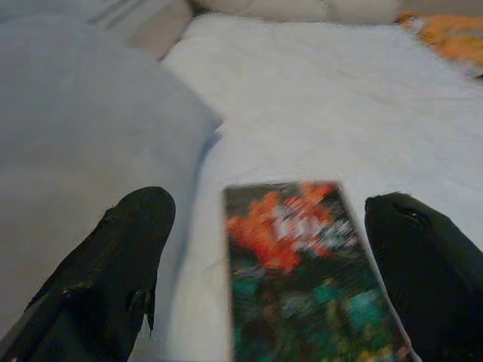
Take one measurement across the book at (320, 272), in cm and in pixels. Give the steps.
Real span ≈ 13.4 cm
Edges: (229, 278), (373, 270)
Span in the image = √((373 − 229)² + (278 − 270)²) = 144 px
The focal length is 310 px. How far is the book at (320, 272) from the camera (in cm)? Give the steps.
Distance from the camera = focal length × real span / span in the image = 310 × 13.4 / 144 = 28.8 cm
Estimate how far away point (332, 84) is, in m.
0.61
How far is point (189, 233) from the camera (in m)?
0.30
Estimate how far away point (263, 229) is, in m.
0.31
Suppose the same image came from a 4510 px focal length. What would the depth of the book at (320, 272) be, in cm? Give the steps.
Distance from the camera = focal length × real span / span in the image = 4510 × 13.4 / 144 = 419.7 cm
